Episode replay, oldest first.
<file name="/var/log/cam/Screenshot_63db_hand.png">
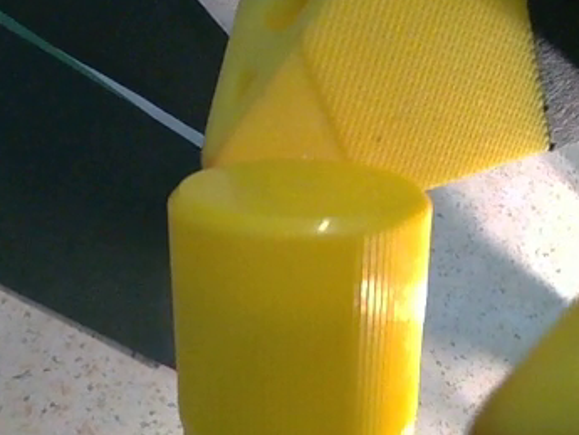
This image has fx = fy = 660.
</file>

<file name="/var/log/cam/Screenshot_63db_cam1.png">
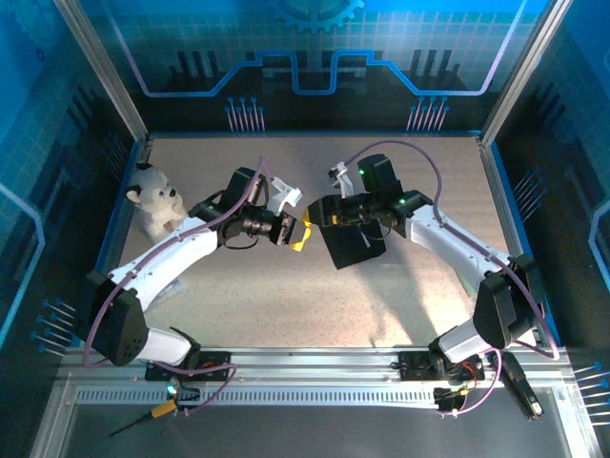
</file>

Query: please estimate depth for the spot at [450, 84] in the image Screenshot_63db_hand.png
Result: about 10.1 cm
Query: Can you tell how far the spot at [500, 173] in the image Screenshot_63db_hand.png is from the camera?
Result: about 46.6 cm
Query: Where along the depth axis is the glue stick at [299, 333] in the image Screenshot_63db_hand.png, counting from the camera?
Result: about 5.5 cm
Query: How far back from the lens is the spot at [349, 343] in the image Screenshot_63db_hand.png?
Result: about 5.6 cm
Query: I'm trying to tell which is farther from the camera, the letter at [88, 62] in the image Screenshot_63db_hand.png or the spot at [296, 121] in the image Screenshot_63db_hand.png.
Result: the letter at [88, 62] in the image Screenshot_63db_hand.png
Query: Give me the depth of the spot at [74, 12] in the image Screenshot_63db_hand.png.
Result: about 32.2 cm
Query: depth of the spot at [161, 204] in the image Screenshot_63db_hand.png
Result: about 30.8 cm
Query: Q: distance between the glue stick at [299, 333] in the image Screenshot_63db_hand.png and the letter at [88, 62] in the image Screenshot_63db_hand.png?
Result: about 29.0 cm
